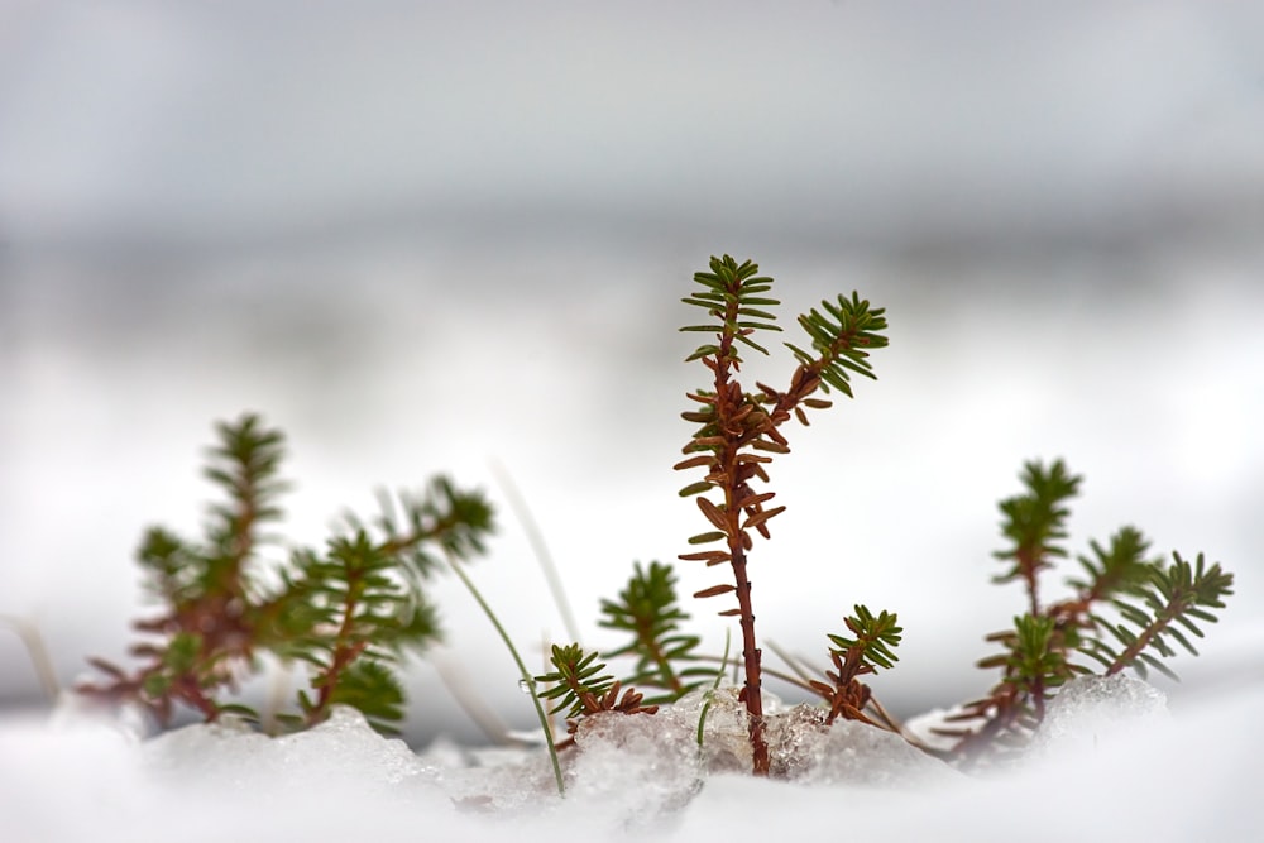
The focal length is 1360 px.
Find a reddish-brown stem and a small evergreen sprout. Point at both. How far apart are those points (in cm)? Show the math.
Reddish-brown stem: at (736, 536), depth ≈ 22.3 cm
Small evergreen sprout: at (757, 430), depth ≈ 22.0 cm
Difference in the image plane ≈ 1.8 cm
Depth difference = 22.3 − 22.0 = 0.3 cm
Distance = √(difference in the image plane² + depth difference²) = √(1.8² + 0.3²) = 1.8 cm
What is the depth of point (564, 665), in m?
0.219
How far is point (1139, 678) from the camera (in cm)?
23.9
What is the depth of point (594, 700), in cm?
22.4
